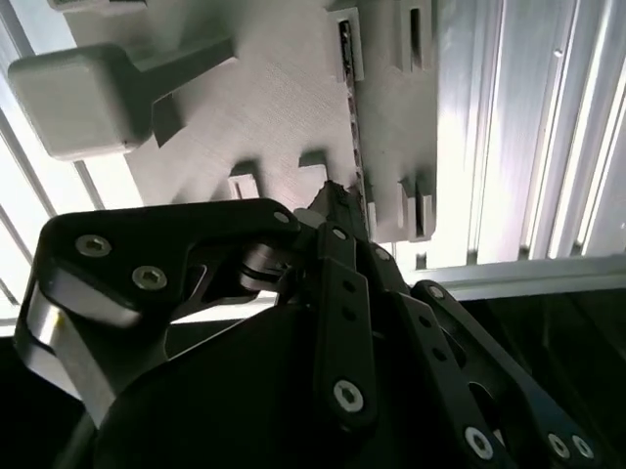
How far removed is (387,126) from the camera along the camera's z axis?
24.4 centimetres

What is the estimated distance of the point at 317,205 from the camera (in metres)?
0.163

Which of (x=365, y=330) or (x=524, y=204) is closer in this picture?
(x=365, y=330)

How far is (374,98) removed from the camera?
0.235 m

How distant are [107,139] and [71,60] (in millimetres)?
21

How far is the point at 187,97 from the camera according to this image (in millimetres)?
238

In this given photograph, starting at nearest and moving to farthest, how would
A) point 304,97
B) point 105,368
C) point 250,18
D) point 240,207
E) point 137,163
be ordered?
1. point 105,368
2. point 240,207
3. point 250,18
4. point 304,97
5. point 137,163

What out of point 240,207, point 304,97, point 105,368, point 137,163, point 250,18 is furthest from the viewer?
point 137,163

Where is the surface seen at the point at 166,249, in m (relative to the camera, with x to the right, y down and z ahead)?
(-0.032, 0.004, 0.084)

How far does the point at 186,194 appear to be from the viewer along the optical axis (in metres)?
0.274

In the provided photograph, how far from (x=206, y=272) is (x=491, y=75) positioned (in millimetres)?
215

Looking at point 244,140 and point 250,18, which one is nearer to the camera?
point 250,18

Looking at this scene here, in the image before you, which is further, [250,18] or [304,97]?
[304,97]

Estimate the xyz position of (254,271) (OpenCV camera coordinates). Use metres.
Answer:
(-0.017, 0.012, 0.114)

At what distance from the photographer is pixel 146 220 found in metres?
0.089

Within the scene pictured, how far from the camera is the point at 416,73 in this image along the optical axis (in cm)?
22.7

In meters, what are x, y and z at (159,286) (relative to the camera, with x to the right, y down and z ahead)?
(-0.030, 0.011, 0.075)

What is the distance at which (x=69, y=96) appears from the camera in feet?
0.339

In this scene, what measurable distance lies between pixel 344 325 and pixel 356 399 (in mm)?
18

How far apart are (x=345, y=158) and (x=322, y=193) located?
0.098 metres

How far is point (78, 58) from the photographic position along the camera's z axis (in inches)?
3.92

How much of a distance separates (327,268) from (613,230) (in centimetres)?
28.6

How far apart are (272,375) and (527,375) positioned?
0.070 metres
